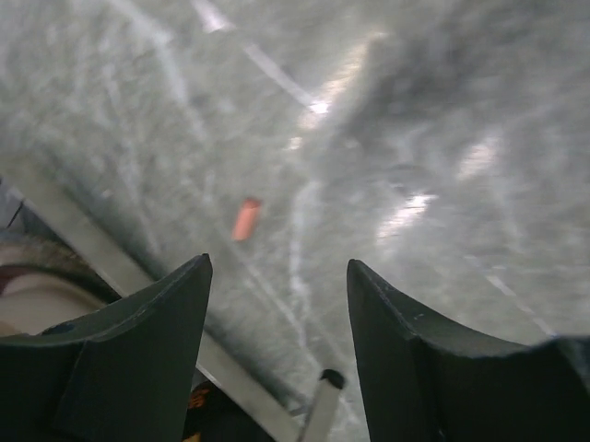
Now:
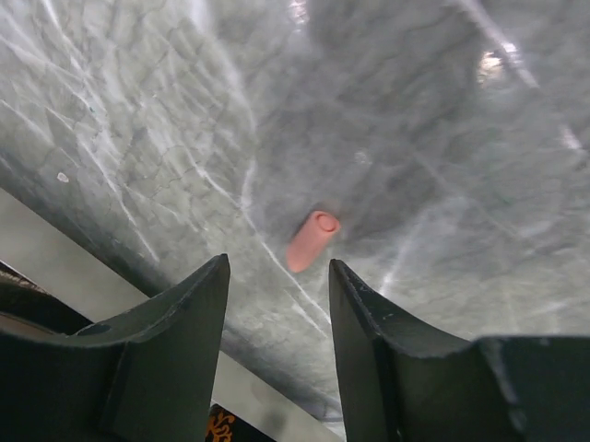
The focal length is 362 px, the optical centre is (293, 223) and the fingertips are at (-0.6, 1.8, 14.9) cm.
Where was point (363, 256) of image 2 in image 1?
[278, 229]
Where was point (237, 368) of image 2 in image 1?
[206, 344]
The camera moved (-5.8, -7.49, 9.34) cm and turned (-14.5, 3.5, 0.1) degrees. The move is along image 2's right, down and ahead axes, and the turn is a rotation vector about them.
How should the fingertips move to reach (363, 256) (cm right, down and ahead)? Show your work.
Same point in image 1: (278, 229)
Lens distortion: small
Corrected for the turn = (278, 229) rotated by (14.5, -3.5, -0.1) degrees = (255, 136)
Parallax in y = 136 - 256 = -120 px
Pixels from centre = 136 - 223 = -87 px
Depth = (focal length * move down - pixels from centre * move ahead) / parallax = (362 * (-7.49) - (-87) * 9.34) / (-120) = (-2711.38 - (-812.58)) / (-120) = -1898.8 / (-120) = 15.8 cm
Right of the camera = (x - centre x) * depth / focal length = (363 - 293) * 15.8 / 362 = 3.1 cm
Down from the camera = (y - centre y) * depth / focal length = (256 - 223) * 15.8 / 362 = 1.4 cm
Offset = (right, down, depth) - fingertips = (3.1, 1.4, 15.8) - (-0.6, 1.8, 14.9) = (3.7, -0.4, 0.9) cm
Between the fingers? maybe
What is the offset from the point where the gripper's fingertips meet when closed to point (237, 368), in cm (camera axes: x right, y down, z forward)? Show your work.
Same point in image 1: (206, 344)
Lens distortion: small
Corrected for the turn = (206, 344) rotated by (14.5, -3.5, -0.1) degrees = (187, 249)
Parallax in y = 249 - 368 = -119 px
Pixels from centre = 249 - 223 = 26 px
Depth = (focal length * move down - pixels from centre * move ahead) / parallax = (362 * (-7.49) - 26 * 9.34) / (-119) = (-2711.38 - 242.84) / (-119) = -2954.22 / (-119) = 24.8 cm
Right of the camera = (x - centre x) * depth / focal length = (237 - 293) * 24.8 / 362 = -3.8 cm
Down from the camera = (y - centre y) * depth / focal length = (368 - 223) * 24.8 / 362 = 9.9 cm
Offset = (right, down, depth) - fingertips = (-3.8, 9.9, 24.8) - (-0.6, 1.8, 14.9) = (-3.2, 8.1, 9.9) cm
Between the fingers? no
